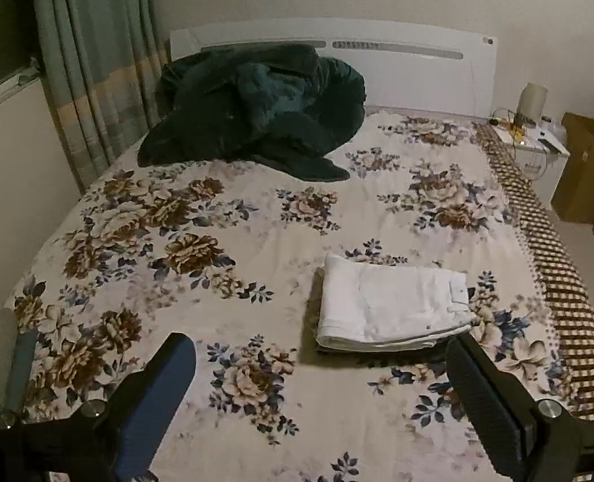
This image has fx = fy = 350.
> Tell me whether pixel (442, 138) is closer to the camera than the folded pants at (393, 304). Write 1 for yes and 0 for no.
0
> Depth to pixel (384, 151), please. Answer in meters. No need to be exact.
1.3 m
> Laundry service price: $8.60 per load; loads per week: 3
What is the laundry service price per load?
$8.60 per load
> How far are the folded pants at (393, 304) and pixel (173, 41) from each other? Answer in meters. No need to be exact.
1.8 m
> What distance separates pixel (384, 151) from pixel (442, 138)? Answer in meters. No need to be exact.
0.3 m
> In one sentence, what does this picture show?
It shows a gripper's view of a bed with a flowered sheet, a crumpled dark blanket and a folded white piece of clothing.
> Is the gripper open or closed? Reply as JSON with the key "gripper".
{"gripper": "open"}
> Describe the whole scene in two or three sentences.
A bed with a white headboard is covered by a floral sheet, with a dark green blanket bunched up near the head and a folded white garment lying closer to the camera. A curtain hangs on the left, and a small white bedside table with some items on it stands on the right. Two dark gripper fingers reach in from the bottom corners.
